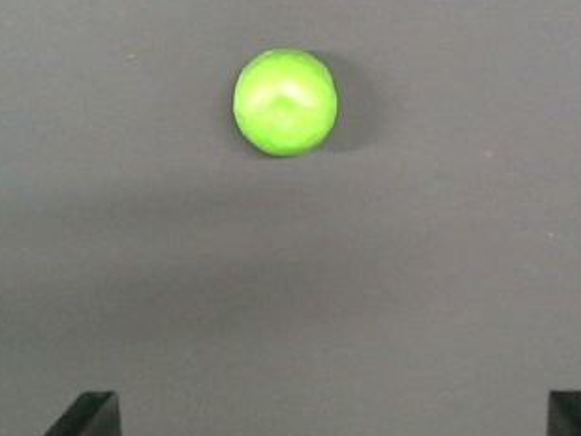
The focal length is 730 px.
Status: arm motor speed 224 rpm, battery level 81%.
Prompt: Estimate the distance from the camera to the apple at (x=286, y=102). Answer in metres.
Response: about 0.506 m

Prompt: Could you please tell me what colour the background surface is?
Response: The surface is grey.

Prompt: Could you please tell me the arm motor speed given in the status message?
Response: 224 rpm.

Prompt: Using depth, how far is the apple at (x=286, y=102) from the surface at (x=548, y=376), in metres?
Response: about 0.343 m

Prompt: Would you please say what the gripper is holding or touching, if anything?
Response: Nothing.

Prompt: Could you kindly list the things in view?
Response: A round, green, apple-like object and two dark gripper tips.

